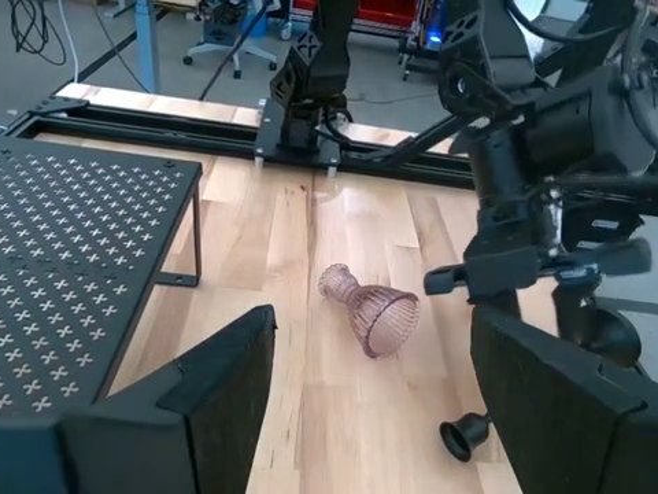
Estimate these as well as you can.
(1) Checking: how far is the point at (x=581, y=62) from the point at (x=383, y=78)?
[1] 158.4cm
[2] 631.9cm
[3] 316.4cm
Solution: [3]
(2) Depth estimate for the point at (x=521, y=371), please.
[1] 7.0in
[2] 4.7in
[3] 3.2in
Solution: [3]
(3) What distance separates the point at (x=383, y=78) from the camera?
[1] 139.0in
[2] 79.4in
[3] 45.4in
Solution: [1]
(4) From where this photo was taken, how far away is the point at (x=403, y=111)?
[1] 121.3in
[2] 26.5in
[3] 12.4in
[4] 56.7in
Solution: [1]
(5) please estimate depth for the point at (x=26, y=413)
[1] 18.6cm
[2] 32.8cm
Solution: [1]
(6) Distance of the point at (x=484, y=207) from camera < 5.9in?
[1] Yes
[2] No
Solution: [2]
